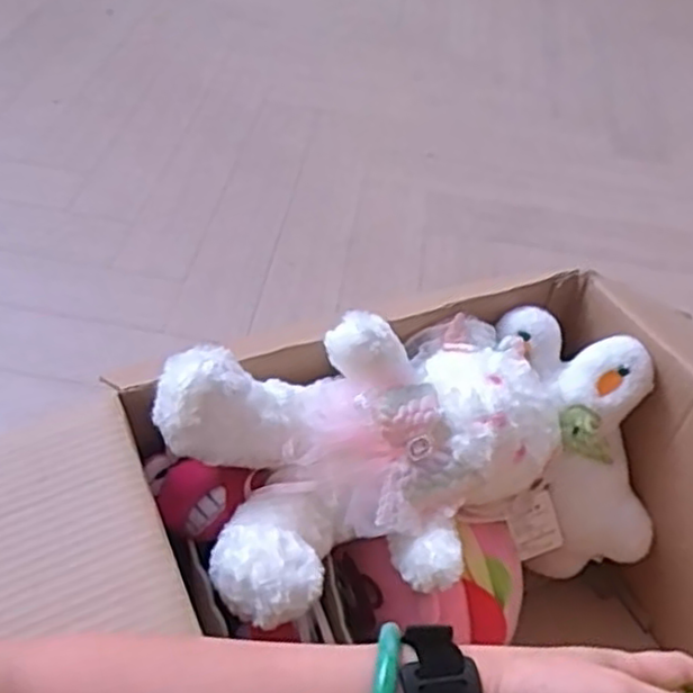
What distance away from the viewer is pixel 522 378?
0.598m

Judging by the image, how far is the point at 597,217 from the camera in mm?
1224

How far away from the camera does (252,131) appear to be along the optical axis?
1.282 m

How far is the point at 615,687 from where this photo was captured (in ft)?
1.153

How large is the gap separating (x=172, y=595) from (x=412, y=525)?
7.16 inches

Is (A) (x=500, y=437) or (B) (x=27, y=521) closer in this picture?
(B) (x=27, y=521)

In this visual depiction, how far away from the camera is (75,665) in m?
0.332

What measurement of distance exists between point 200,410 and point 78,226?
2.242 ft

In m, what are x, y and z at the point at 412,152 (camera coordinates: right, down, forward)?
(0.105, -0.311, 1.265)

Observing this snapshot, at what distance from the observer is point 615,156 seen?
1371 mm

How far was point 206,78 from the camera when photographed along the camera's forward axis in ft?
4.608

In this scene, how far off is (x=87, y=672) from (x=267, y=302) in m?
0.763

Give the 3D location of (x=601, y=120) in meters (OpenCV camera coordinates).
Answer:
(0.458, -0.407, 1.444)

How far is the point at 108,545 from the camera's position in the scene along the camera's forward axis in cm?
45.3

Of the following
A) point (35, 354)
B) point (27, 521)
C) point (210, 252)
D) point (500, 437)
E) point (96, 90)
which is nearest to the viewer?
point (27, 521)

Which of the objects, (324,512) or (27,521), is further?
(324,512)

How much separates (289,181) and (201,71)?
41.7 cm

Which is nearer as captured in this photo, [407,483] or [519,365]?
[407,483]

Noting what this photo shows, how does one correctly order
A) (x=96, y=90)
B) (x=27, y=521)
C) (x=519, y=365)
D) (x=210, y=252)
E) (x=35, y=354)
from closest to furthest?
(x=27, y=521), (x=519, y=365), (x=35, y=354), (x=210, y=252), (x=96, y=90)

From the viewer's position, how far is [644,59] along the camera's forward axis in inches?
62.32

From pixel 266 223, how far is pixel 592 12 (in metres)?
1.057

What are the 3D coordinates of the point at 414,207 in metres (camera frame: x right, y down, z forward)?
(0.100, -0.207, 1.173)

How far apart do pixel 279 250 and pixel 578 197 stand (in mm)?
503
